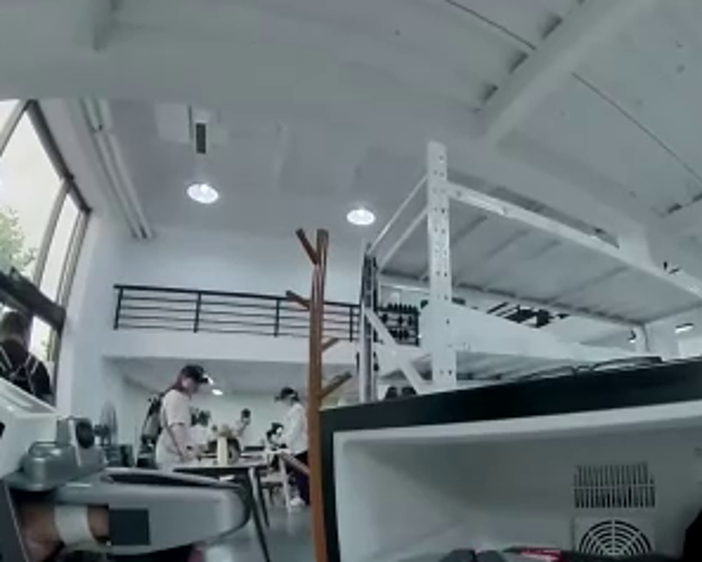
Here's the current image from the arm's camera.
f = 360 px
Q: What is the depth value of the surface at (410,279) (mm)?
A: 1514
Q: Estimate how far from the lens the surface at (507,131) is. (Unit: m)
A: 1.777
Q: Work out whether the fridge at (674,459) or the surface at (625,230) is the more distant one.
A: surface at (625,230)
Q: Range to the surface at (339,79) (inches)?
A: 69.9
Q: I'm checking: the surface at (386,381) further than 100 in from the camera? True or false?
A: False
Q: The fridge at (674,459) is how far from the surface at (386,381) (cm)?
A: 113.5
